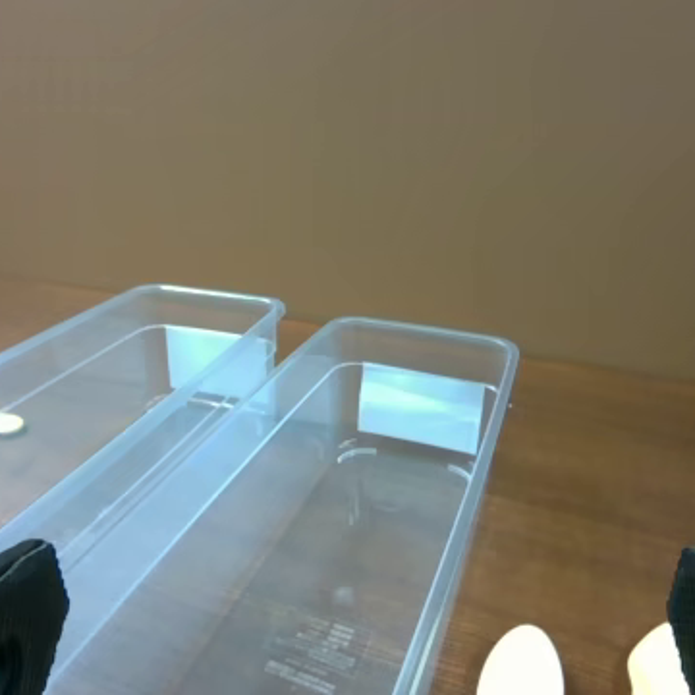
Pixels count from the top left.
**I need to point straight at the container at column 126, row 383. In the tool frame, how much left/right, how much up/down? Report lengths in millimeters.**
Left by 193 mm, down by 162 mm.

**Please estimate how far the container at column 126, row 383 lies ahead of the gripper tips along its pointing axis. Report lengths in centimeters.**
36.5 cm.

